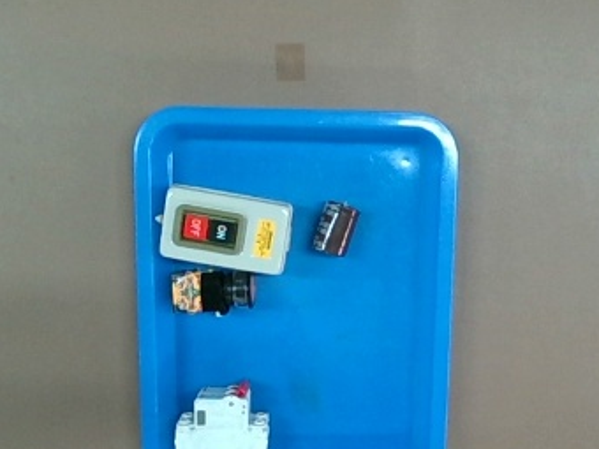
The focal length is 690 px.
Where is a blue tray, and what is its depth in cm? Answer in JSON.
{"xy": [340, 347], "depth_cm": 61.4}
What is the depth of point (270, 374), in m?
0.615
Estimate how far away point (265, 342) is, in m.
0.610
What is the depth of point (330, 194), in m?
0.590
